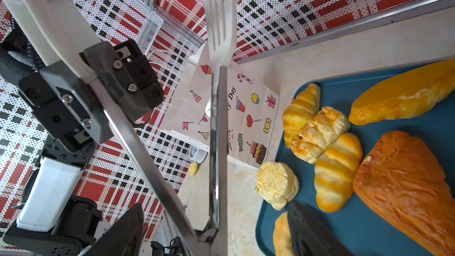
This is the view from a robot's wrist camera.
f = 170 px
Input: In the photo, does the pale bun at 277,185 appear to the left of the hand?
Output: no
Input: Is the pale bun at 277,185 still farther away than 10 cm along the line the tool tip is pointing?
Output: yes
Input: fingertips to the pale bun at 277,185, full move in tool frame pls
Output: 13.4 cm right / 18.6 cm down / 18.8 cm forward
